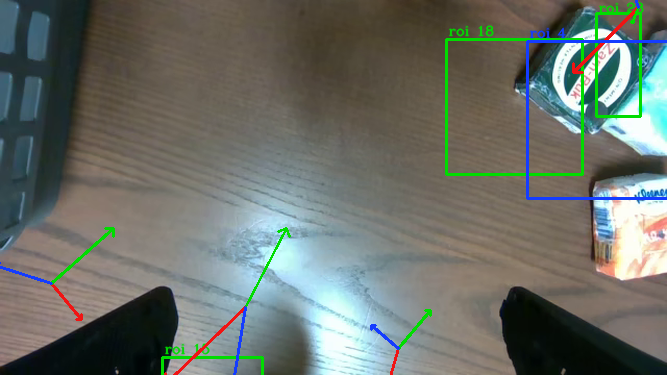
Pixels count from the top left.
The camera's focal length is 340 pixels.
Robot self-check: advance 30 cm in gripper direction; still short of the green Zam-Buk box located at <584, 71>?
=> no
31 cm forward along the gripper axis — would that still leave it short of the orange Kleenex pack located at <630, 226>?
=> no
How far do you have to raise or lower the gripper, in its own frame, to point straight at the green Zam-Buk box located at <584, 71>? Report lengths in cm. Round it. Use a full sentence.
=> The gripper's vertical error to the green Zam-Buk box located at <584, 71>, expressed in its own frame, is 4 cm up.
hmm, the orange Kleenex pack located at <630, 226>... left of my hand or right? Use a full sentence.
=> For alignment with the orange Kleenex pack located at <630, 226>, the direction of travel is right.
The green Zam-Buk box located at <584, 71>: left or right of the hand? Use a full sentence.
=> Aligning the TCP with the green Zam-Buk box located at <584, 71> requires a shift to the right.
